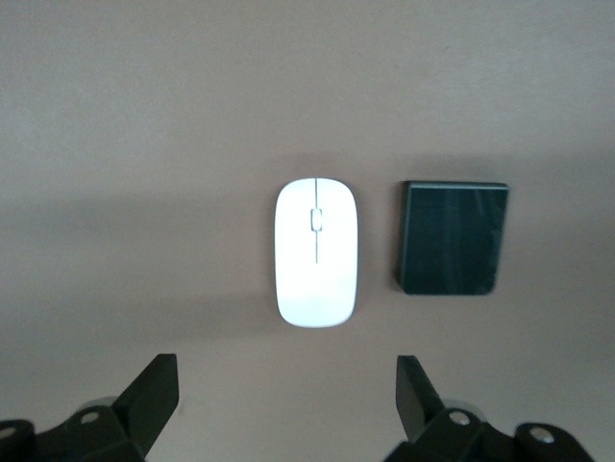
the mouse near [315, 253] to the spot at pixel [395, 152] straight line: 9 cm
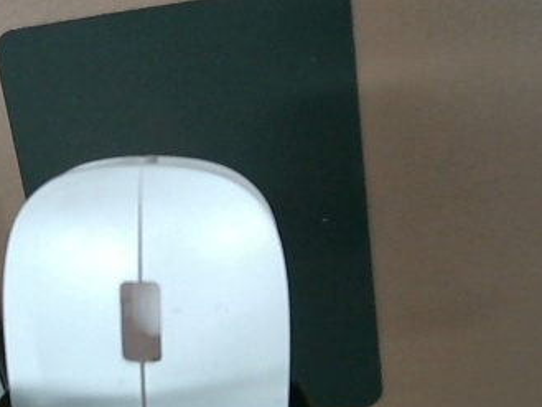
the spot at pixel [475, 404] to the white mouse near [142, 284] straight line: 26 cm
